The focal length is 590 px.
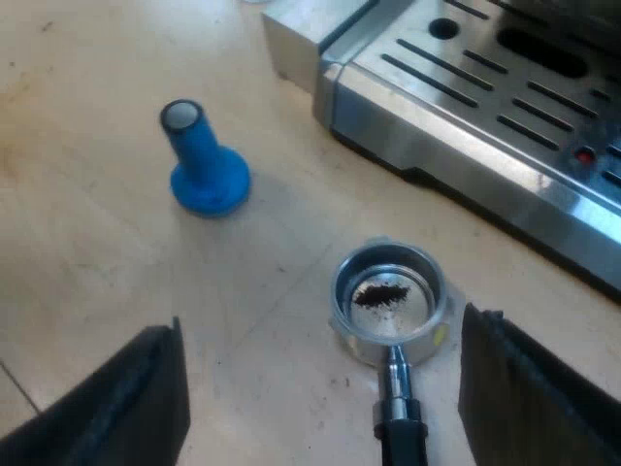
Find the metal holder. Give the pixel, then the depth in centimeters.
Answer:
[390,301], 31.4 centimeters

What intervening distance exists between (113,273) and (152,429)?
28.5 centimetres

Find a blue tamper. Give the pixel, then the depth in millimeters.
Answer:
[202, 163], 342 millimeters

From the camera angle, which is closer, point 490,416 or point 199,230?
point 490,416

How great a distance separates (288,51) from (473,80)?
12.9 cm

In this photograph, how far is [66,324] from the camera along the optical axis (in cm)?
34.7

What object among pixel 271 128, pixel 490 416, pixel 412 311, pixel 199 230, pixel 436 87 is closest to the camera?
pixel 490 416

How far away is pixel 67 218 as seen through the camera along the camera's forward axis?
386 mm

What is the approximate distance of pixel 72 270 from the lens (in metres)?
0.366

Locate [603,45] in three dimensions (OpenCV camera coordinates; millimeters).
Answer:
(161, -113, 339)

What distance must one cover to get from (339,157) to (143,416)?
0.313 metres

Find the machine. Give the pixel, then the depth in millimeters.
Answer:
[301,34], 377 millimeters

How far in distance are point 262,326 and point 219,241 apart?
0.065m

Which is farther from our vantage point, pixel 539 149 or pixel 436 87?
pixel 436 87

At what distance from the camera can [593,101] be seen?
0.321 meters

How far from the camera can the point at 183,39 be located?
462mm

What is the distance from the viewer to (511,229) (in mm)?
351

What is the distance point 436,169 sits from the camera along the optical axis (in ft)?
1.115

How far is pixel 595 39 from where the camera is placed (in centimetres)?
34.2

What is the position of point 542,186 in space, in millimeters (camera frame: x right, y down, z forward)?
(113, -29, 303)
